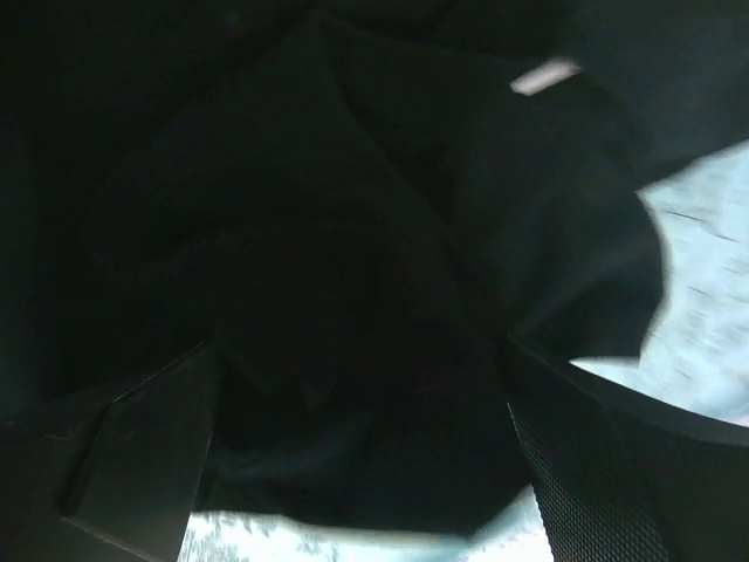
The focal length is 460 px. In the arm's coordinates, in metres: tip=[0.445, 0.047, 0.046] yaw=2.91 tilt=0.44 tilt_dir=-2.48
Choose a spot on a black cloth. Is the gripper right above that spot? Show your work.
Black cloth: pixel (321, 192)
Spot straight below the gripper: (361, 340)
Gap right in the image ~ -0.009 m
Gap up in the image ~ 0.048 m
Image right, in the arm's axes = (cos(yaw), sin(yaw)) = (cos(2.91), sin(2.91)) = (-0.973, 0.230)
Image up, in the arm's axes = (-sin(yaw), cos(yaw)) = (-0.230, -0.973)
Move = gap right * image right + gap up * image up = -0.009 * (-0.973, 0.230) + 0.048 * (-0.230, -0.973) = (-0.002, -0.049) m
New position = tip + move = (0.445, 0.047) + (-0.002, -0.049) = (0.443, -0.002) m
Distance to move = sqrt((-0.002)**2 + (-0.049)**2) = 0.049 m
Lined up (within 0.02 m)? 0.049 >= 0.02, so no
